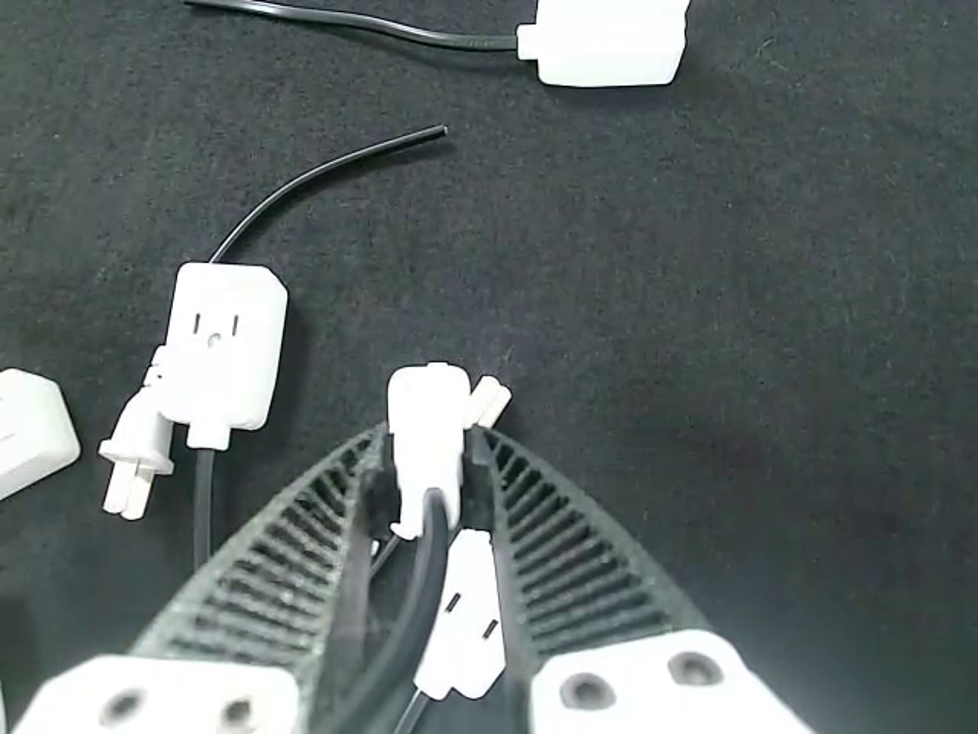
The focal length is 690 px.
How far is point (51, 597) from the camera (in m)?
0.208
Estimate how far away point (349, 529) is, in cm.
10.3
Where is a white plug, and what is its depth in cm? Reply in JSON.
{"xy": [582, 42], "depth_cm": 23.7}
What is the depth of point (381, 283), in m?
0.232
